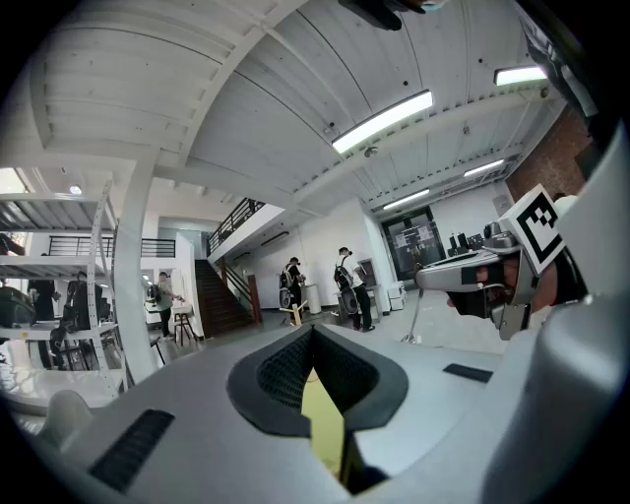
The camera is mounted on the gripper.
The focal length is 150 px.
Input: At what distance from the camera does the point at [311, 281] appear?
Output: 164.1 inches.
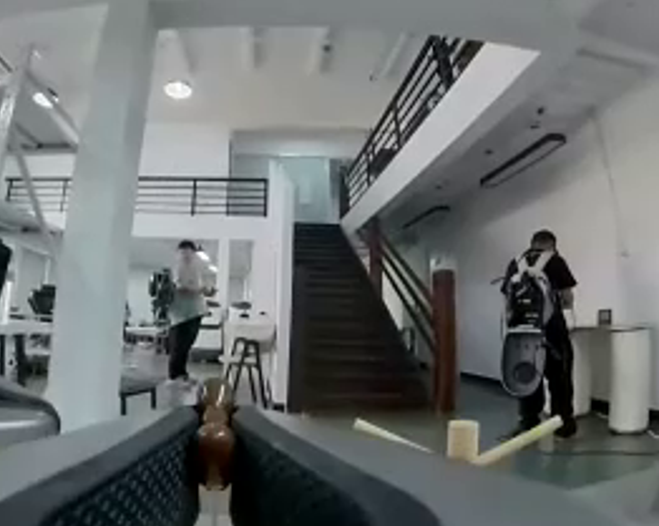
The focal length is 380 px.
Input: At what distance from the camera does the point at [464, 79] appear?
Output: 117.3 inches.
